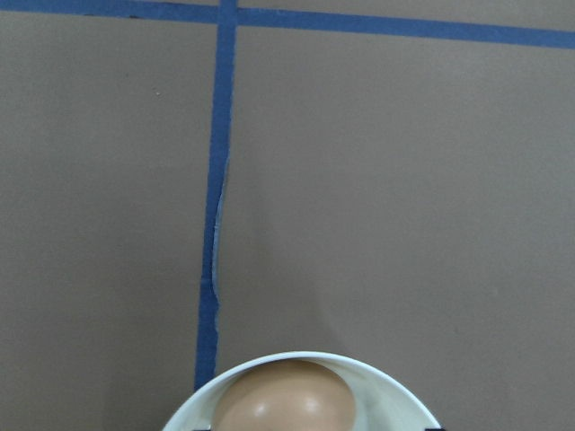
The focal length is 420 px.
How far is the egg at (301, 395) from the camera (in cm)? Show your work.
Actual size: about 5.3 cm
Opposite edges: (223, 395), (352, 395)
Size in pixels = 352 - 223 = 129 px
Depth = focal length * actual size / size in pixels = 420 * 5.3 / 129 = 17.3 cm
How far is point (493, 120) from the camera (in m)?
0.219
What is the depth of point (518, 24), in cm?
22.5
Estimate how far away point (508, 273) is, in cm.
21.1
